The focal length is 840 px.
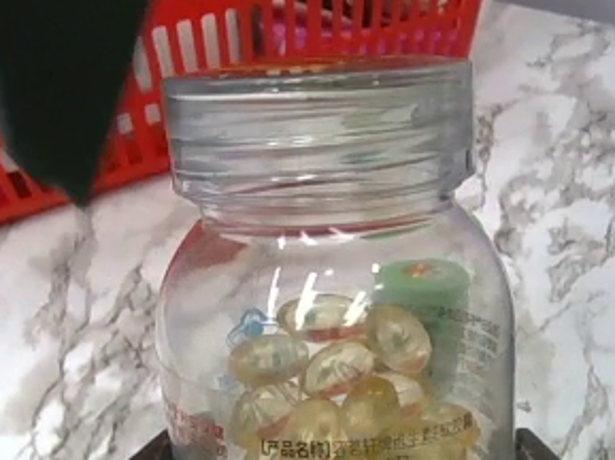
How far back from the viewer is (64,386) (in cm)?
45.3

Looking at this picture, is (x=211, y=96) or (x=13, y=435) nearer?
(x=211, y=96)

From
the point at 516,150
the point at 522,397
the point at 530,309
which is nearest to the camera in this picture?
the point at 522,397

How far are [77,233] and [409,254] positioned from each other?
18.56 inches

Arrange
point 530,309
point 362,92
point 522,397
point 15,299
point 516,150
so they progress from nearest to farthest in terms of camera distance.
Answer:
1. point 362,92
2. point 522,397
3. point 530,309
4. point 15,299
5. point 516,150

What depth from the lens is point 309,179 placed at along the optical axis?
0.313ft

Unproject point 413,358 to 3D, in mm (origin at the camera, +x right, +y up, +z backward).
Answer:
(13, -16, -99)

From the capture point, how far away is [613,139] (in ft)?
1.933

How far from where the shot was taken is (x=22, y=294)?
0.507 meters

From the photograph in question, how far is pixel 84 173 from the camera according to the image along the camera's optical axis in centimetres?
12.8

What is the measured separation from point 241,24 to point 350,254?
448 mm

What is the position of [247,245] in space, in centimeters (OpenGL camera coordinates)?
(-0.7, -0.2, -10.2)

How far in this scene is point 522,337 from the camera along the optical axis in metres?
0.457

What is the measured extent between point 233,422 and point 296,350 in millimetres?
13

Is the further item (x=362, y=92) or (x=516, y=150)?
(x=516, y=150)

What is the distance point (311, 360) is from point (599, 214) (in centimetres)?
47.2

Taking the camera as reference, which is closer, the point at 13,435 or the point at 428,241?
the point at 428,241

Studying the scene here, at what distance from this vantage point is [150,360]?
46.2 cm

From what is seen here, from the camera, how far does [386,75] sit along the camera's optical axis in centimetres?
9.3

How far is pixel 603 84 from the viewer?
64.4cm

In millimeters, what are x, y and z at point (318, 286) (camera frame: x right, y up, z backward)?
(1, -7, -99)

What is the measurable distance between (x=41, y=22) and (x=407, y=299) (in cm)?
6.4
